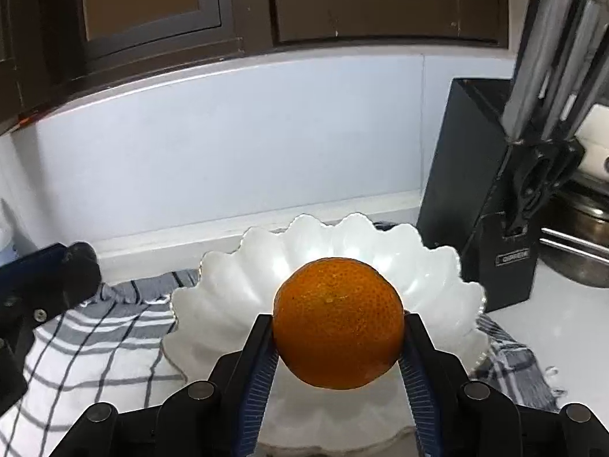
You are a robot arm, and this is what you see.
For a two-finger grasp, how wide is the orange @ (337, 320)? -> Around 41 millimetres
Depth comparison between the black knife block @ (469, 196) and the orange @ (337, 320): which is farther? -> The black knife block
